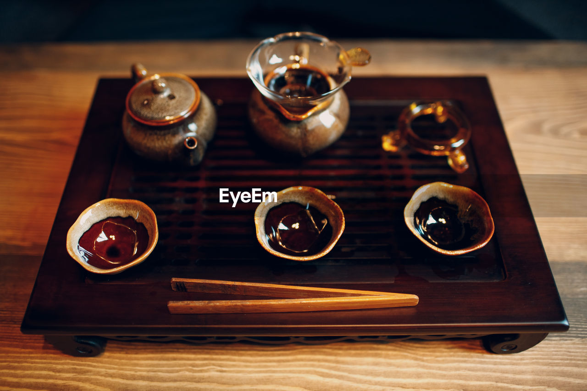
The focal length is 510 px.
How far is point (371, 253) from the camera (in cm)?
41.8
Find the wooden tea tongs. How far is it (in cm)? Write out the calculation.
Location: (287, 299)
Edge pixels: (169, 301), (417, 301)
Apparent span = 417 - 169 = 248 px
Real span: about 18.7 cm
Distance = focal length * real span / apparent span = 510 * 18.7 / 248 = 38.5 cm
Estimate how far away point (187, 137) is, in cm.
42.7
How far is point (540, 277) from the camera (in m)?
0.40
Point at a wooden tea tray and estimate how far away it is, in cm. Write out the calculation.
Location: (358, 258)
Edge pixels: (50, 238), (535, 229)
Apparent span = sqrt((535 - 50)^2 + (238 - 229)^2) = 485 px
Real span: about 39.9 cm
Distance = focal length * real span / apparent span = 510 * 39.9 / 485 = 42.0 cm
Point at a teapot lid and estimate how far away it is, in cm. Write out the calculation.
Location: (161, 97)
Edge pixels: (126, 97), (199, 98)
Apparent span = sqrt((199 - 126)^2 + (98 - 97)^2) = 73 px
Real span: about 5.9 cm
Distance = focal length * real span / apparent span = 510 * 5.9 / 73 = 41.2 cm
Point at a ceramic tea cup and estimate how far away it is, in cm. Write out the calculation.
Location: (111, 212)
Edge pixels: (67, 246), (155, 217)
Apparent span = sqrt((155 - 67)^2 + (246 - 217)^2) = 93 px
Real span: about 7.5 cm
Distance = focal length * real span / apparent span = 510 * 7.5 / 93 = 41.1 cm
